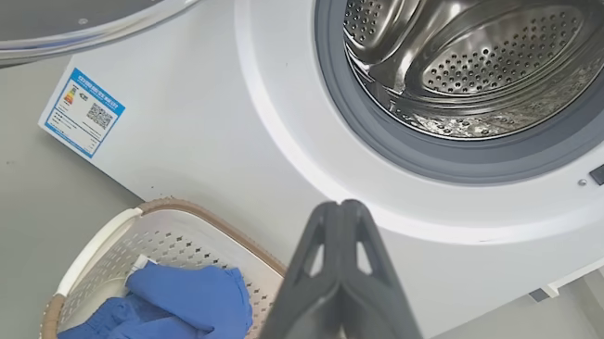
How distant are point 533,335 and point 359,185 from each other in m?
0.965

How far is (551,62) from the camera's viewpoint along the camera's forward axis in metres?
0.774

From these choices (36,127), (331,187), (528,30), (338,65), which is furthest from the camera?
(528,30)

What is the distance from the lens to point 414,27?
0.804 m

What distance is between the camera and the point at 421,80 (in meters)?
0.864

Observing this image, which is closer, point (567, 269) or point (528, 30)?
point (567, 269)

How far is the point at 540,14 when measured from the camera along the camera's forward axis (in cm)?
74.2

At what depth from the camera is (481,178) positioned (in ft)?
1.686

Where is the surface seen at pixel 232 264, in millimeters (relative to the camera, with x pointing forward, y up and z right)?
(563, -116, -84)

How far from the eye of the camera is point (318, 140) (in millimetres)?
536

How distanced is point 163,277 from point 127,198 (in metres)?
0.174

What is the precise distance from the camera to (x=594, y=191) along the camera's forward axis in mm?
482

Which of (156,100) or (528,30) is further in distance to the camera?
(528,30)

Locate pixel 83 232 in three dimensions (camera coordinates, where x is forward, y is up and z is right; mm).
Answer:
(593, -79, -267)

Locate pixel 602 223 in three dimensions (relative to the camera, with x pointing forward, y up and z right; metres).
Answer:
(0.481, -0.062, 0.344)

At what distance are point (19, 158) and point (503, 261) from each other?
61.8cm

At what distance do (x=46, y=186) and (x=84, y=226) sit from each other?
0.068 meters

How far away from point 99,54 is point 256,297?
33.6 centimetres

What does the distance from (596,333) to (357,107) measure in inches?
60.73

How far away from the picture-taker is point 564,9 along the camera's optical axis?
72.4 cm

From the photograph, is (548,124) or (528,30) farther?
(528,30)

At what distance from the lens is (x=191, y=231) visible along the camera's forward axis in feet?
1.782

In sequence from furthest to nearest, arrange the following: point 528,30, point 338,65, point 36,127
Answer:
point 528,30 > point 36,127 > point 338,65
